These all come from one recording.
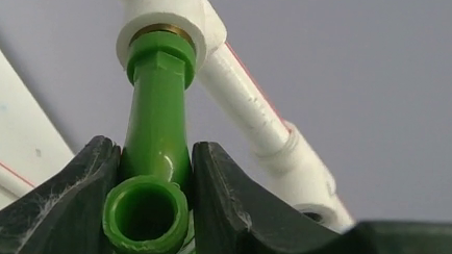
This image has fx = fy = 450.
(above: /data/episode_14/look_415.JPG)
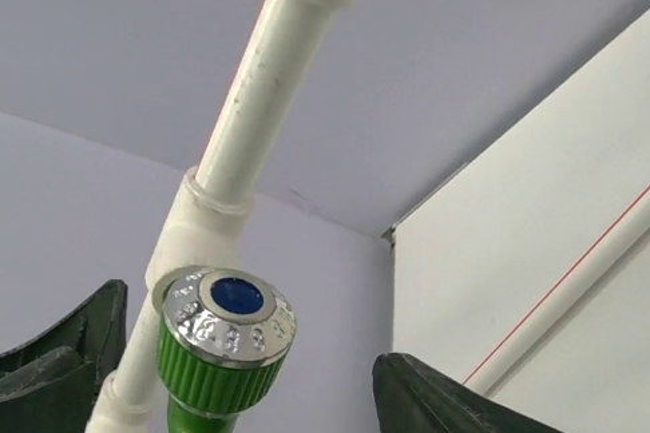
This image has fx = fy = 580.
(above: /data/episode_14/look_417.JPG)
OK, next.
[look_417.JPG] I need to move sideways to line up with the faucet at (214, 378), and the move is 0.5 cm to the left.
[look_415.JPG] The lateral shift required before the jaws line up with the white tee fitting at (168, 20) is 0.4 cm to the right.
